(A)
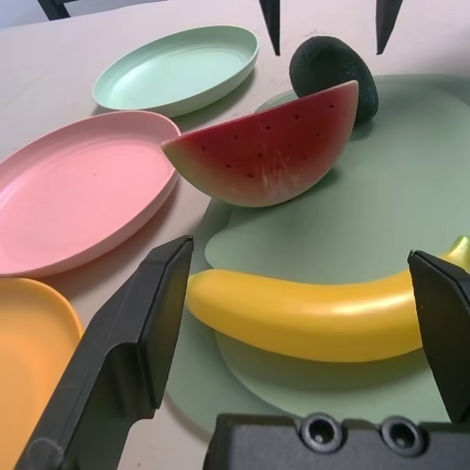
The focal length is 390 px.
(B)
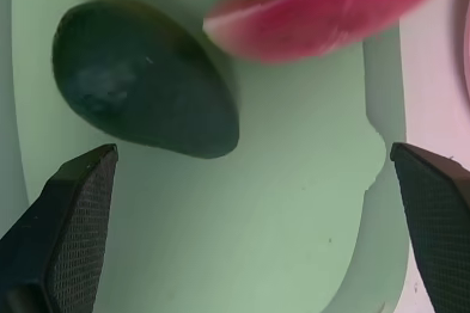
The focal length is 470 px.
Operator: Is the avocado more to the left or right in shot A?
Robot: right
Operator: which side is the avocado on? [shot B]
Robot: left
